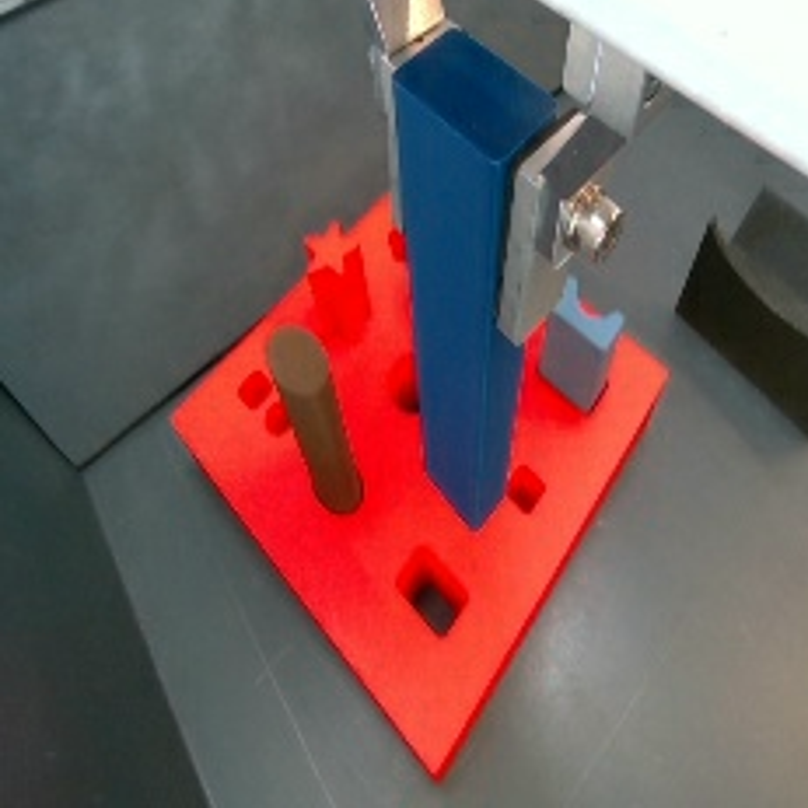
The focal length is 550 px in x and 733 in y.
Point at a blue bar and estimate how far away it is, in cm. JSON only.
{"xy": [466, 117], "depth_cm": 12.1}
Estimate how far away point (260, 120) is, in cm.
42.3
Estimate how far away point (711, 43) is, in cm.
6.5
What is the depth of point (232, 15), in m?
0.408
